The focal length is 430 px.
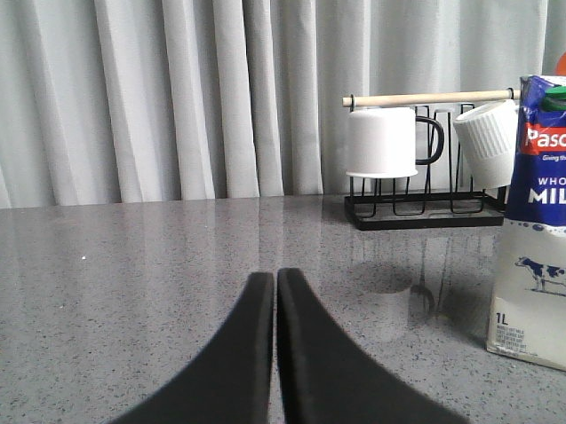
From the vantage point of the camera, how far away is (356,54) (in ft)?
2.43

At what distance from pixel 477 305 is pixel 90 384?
0.32 meters

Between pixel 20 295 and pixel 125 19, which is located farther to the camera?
pixel 125 19

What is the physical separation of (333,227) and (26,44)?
563mm

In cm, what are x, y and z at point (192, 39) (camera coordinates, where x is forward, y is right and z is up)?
(70.3, -14.8, 28.2)

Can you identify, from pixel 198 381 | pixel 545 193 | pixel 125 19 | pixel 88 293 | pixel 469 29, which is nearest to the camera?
pixel 198 381

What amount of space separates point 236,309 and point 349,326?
0.29 m

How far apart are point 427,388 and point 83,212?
60.7 cm

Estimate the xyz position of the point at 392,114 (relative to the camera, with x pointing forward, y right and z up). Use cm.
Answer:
(53.7, 13.6, 12.1)

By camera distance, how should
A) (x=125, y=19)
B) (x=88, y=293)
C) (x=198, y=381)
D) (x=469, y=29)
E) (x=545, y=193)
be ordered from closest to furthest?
(x=198, y=381) → (x=545, y=193) → (x=88, y=293) → (x=125, y=19) → (x=469, y=29)

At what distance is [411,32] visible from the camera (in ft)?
2.40

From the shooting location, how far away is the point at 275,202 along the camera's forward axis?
0.74 metres

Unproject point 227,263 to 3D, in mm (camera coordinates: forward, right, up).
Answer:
(499, -63, -59)

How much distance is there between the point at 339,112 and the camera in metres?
0.77

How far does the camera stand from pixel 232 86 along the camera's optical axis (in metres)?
0.71

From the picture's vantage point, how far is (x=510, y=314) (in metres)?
0.32

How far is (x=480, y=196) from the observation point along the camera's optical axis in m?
0.69

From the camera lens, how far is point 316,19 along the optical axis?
727 millimetres

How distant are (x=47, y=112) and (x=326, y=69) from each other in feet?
1.55

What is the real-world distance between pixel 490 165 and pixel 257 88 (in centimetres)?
37.8

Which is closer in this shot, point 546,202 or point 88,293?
point 546,202

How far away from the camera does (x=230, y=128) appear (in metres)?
0.74

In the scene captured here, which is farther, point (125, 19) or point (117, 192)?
point (117, 192)
